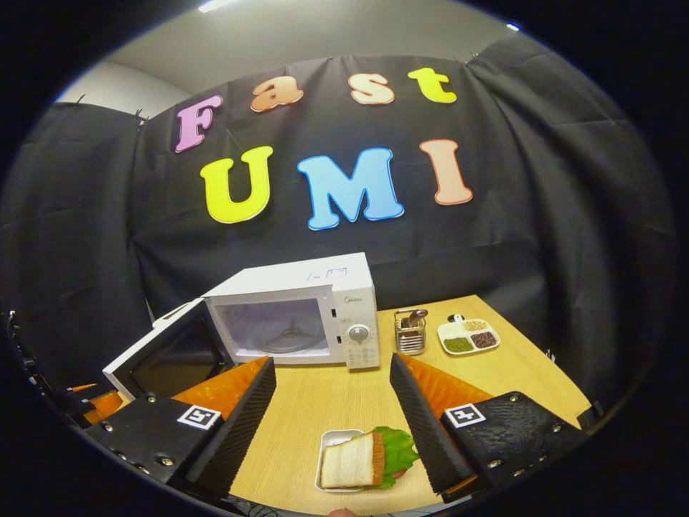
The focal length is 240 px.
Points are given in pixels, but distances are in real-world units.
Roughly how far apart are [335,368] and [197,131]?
1.205m

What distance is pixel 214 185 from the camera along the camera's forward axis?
78.6 cm

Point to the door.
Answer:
(159, 355)

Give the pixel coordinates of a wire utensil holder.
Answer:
(410, 332)

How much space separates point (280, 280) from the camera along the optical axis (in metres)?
0.549

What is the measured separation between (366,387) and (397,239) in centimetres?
56.0

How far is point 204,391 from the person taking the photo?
0.276 feet

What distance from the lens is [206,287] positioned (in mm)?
850

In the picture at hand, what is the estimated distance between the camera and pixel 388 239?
0.804 m

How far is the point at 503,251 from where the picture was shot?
758 millimetres

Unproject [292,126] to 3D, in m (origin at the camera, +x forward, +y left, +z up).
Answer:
(0.750, 0.195, 0.589)

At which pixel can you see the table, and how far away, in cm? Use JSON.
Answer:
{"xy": [316, 401], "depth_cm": 38.8}

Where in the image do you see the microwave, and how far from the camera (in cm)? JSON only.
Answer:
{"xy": [332, 287], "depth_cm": 45.3}

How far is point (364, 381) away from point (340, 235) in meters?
0.543

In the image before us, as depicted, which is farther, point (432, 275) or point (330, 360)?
point (432, 275)

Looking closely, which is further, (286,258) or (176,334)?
(286,258)

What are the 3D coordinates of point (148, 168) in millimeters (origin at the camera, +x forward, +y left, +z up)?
(788, 1015, 548)

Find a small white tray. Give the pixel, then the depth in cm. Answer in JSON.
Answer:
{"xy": [332, 436], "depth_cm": 26.8}

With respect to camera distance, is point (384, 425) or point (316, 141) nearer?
point (384, 425)

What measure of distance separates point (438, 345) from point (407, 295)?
310 mm

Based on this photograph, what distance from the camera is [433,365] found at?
0.459 metres

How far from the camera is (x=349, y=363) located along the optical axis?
18.72 inches
